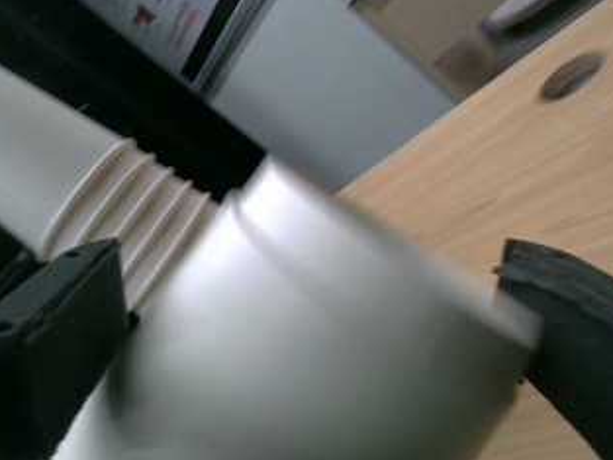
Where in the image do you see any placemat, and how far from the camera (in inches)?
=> Can't see any placemat.
What depth does the camera see the cup at (296, 327) at (inches)?
=> 2.6 inches.
